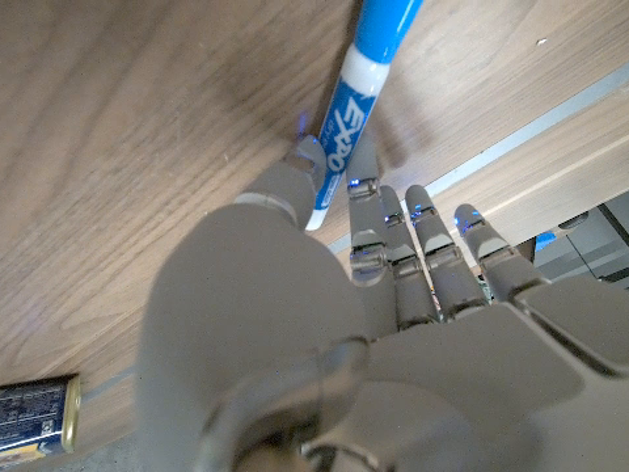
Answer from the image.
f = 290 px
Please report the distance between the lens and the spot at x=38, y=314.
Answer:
213 millimetres.
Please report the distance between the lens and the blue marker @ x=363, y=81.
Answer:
111 millimetres.
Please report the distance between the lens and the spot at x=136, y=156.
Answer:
133 millimetres.
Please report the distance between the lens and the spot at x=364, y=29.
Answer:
100 millimetres.
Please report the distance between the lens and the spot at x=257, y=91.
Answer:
122 millimetres.
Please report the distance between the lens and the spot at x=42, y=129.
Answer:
115 millimetres.
